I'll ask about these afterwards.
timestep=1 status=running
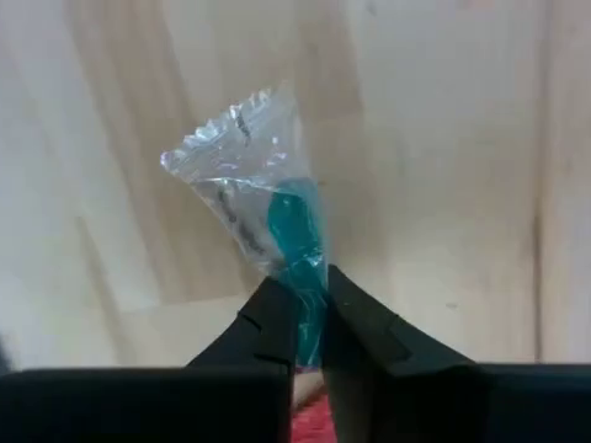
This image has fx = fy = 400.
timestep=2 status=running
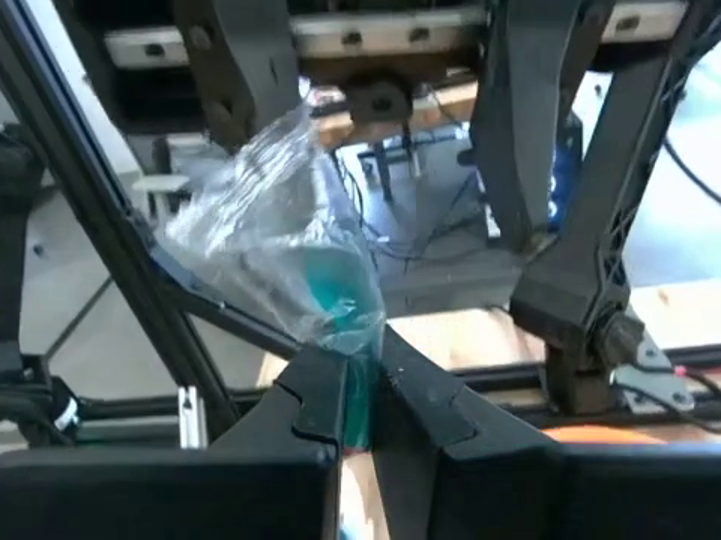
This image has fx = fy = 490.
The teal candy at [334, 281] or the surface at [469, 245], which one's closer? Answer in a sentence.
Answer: The closer one is the teal candy at [334, 281].
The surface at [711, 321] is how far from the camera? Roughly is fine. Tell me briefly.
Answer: About 54 cm.
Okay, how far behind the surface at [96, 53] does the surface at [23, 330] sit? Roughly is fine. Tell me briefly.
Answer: Around 231 cm, I think.
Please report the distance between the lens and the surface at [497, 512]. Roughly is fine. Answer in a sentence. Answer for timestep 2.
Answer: It's about 5 cm away.
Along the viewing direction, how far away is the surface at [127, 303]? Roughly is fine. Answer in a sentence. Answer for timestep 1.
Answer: That's 13 cm.
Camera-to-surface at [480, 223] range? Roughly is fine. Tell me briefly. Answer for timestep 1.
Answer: 11 cm.
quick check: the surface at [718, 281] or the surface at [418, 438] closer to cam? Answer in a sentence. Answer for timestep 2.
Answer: The surface at [418, 438] sits closer.
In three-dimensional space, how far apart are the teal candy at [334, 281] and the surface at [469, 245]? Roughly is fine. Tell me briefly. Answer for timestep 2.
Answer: Roughly 211 cm in a straight line.
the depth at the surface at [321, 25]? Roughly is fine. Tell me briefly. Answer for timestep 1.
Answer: Maybe 10 cm.
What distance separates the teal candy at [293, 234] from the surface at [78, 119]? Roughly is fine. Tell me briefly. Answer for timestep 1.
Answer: Just about 7 cm.
